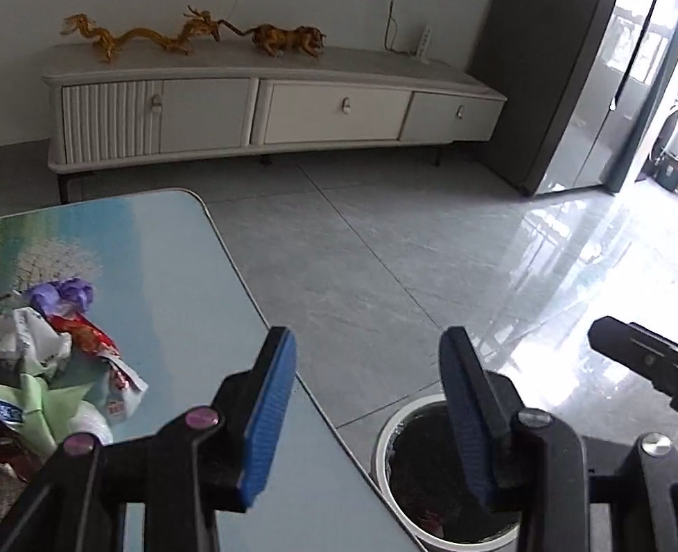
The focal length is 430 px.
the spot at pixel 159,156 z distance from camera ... 46 in
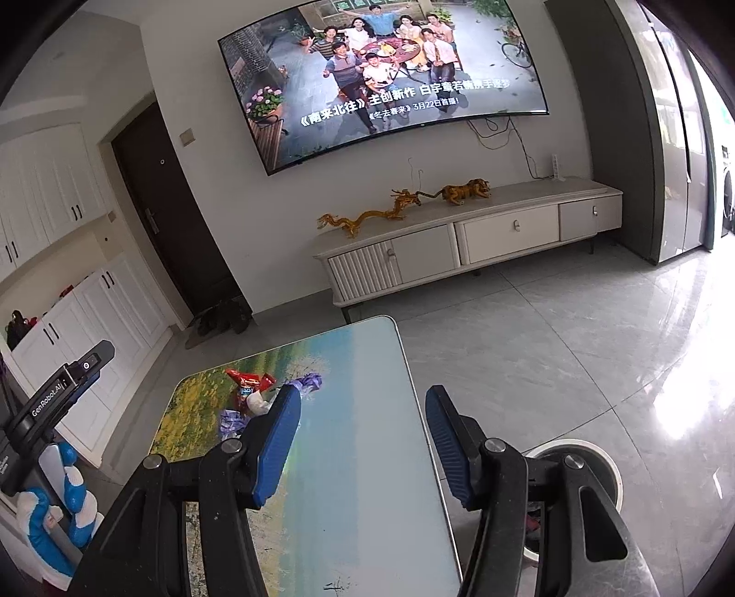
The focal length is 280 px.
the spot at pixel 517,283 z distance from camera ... 50 in
